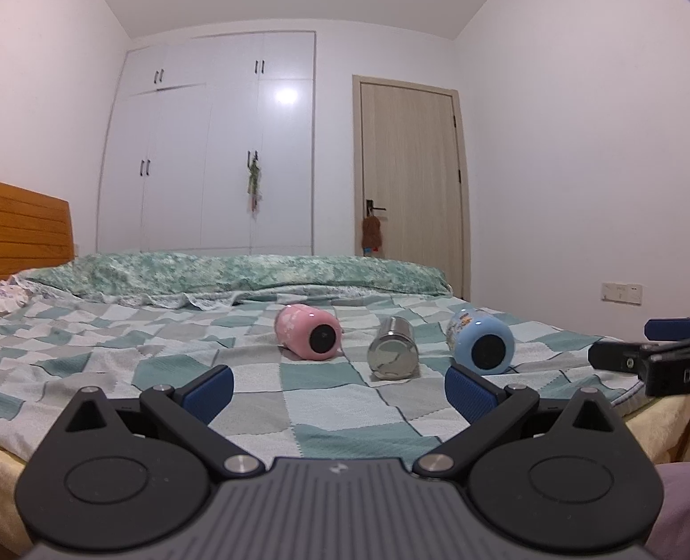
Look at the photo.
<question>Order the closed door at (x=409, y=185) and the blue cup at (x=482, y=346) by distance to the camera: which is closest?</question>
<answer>The blue cup.</answer>
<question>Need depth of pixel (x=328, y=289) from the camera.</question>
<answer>109.7 centimetres.</answer>
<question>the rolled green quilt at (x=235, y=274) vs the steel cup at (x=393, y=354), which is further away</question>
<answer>The rolled green quilt.</answer>
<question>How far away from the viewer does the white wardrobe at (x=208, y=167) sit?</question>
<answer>217.2 centimetres.</answer>
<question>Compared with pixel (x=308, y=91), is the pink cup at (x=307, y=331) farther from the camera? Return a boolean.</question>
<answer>False</answer>
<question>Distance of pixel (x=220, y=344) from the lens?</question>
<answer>52.1 centimetres.</answer>
